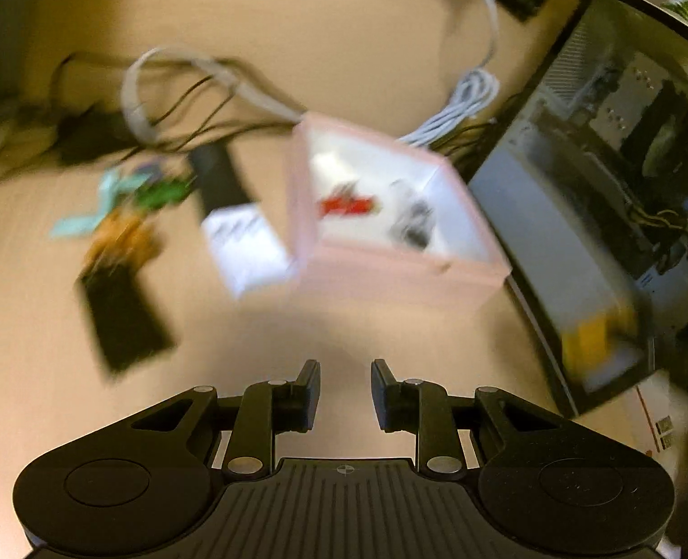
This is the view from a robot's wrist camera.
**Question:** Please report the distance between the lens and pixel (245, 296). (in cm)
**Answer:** Around 24.3 cm.

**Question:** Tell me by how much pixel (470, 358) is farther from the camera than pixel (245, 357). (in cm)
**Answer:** Around 8.5 cm.

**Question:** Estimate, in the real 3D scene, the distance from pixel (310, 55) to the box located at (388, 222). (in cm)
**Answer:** Around 21.9 cm.

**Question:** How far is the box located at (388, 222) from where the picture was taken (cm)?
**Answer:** Around 38.4 cm.

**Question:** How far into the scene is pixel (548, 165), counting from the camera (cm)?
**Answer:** Around 35.0 cm.

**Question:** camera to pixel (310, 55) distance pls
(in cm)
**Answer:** Around 33.7 cm.

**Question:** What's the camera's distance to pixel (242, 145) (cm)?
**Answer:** Around 35.9 cm.

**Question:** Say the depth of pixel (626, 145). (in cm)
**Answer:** Around 25.2 cm.

